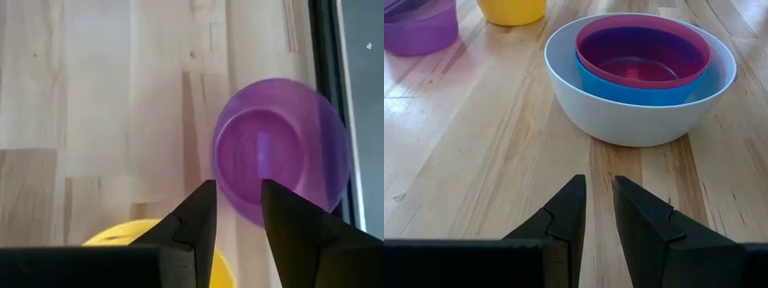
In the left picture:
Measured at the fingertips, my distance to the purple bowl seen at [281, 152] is 14.9cm.
